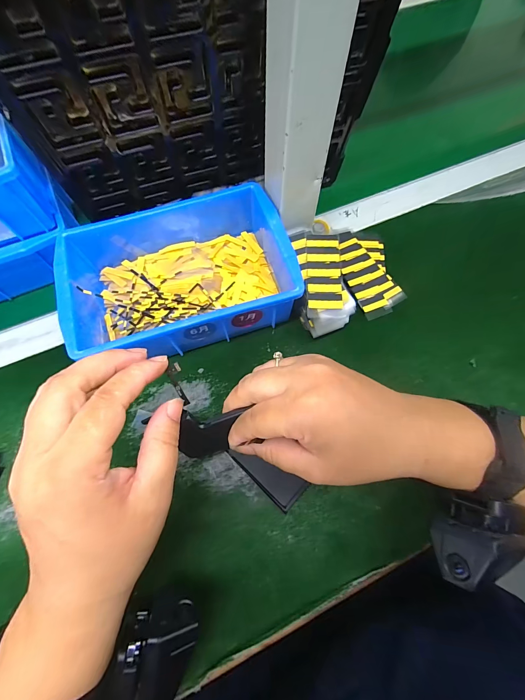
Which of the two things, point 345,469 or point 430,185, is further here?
point 430,185

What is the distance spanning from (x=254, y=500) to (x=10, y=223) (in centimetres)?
31.5

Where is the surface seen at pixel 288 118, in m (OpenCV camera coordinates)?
(0.018, -0.160, 0.204)

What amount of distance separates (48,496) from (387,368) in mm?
270

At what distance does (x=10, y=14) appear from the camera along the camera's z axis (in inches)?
6.33

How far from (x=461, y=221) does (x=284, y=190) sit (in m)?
0.249

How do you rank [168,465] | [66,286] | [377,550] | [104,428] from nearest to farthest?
1. [104,428]
2. [168,465]
3. [377,550]
4. [66,286]

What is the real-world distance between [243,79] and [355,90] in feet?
0.369

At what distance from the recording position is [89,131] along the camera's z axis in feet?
0.751

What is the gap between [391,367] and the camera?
11.28 inches

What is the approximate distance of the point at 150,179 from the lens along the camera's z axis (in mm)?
292

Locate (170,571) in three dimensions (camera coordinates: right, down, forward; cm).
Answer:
(-6.9, 16.7, 22.2)

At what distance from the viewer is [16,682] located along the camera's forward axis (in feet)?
0.435

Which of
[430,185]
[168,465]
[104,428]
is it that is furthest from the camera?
[430,185]

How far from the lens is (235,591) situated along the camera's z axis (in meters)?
0.218

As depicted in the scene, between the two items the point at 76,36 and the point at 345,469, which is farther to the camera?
the point at 76,36

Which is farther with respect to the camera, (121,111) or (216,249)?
(216,249)

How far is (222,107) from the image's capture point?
246 mm

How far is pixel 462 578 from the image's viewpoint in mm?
152

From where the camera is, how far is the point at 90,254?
30.0 cm

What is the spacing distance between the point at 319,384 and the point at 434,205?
339 mm

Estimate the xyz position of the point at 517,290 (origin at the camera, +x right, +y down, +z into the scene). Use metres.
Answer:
(0.274, -0.064, 0.317)

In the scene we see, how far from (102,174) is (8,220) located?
8.9cm
